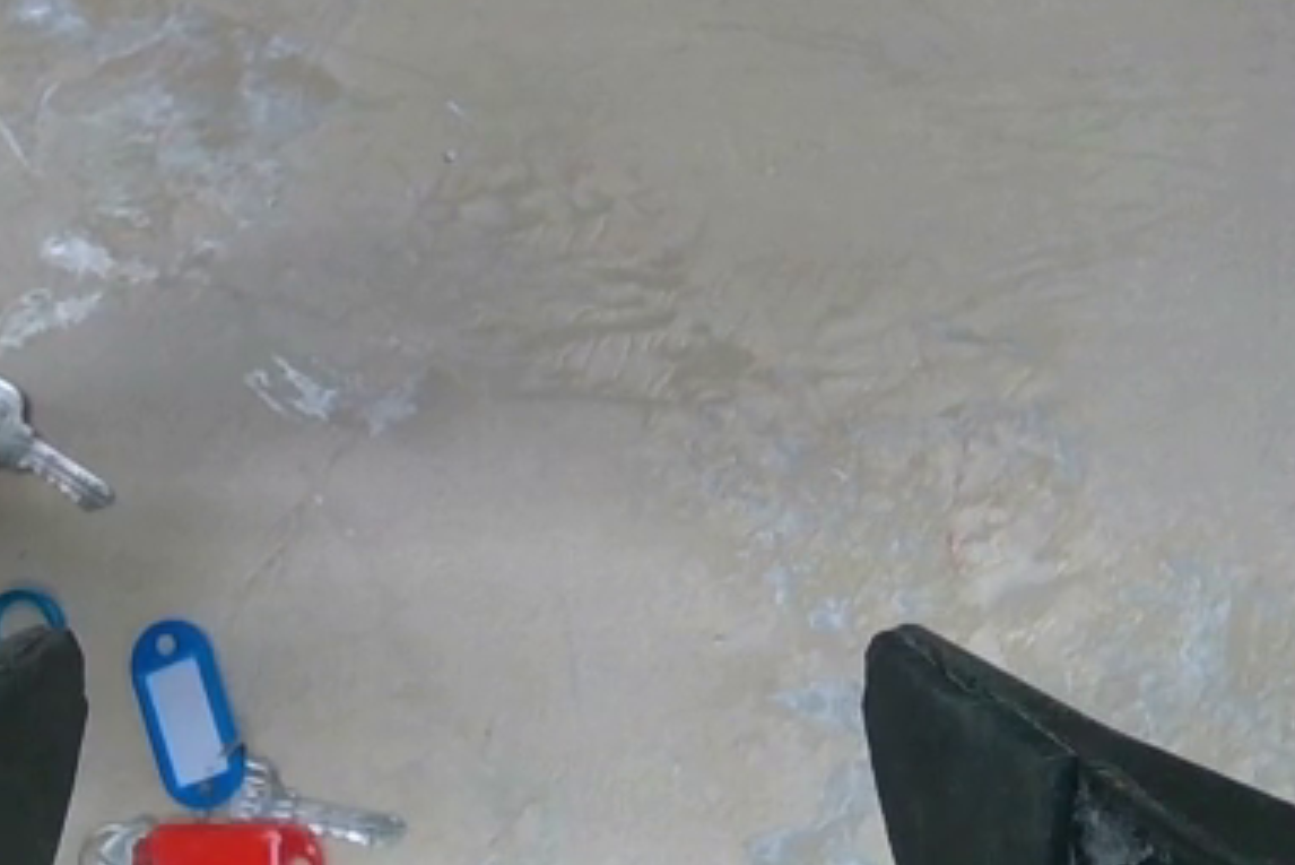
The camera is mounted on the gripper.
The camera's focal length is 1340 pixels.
Input: What would the blue-tagged key near x=181, y=700 measure tip to tip? A rough figure will do. Tell me briefly.
Output: The true length of the blue-tagged key near x=181, y=700, not its pixel size, is 5 cm.
Input: With the gripper opened to 4.1 cm, will the blue-tagged key near x=181, y=700 fit between the fingers? Yes or no?
Output: yes
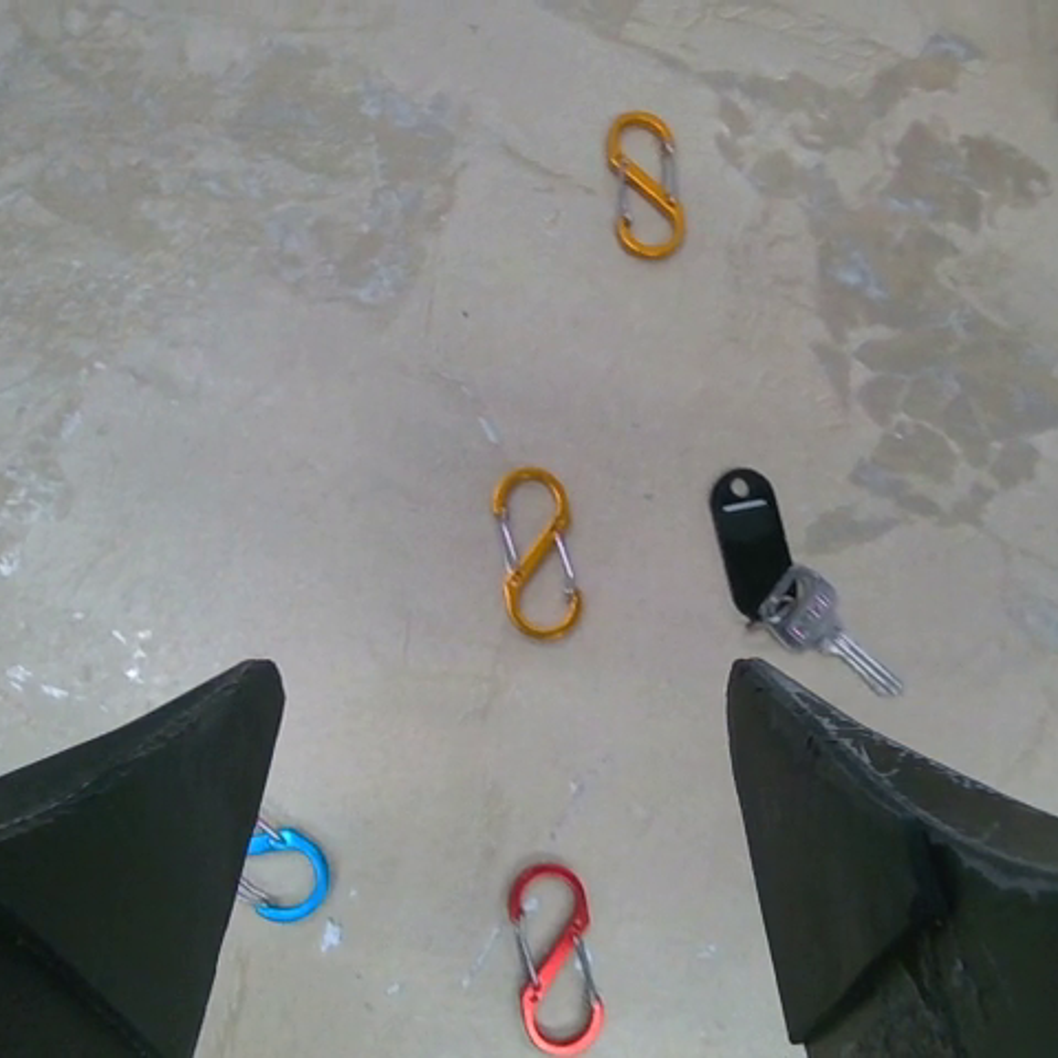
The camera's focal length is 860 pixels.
Input: With the gripper opened to 0.8 cm, will the orange carabiner clip near x=662, y=197 fit between the fingers? Yes or no?
Output: no
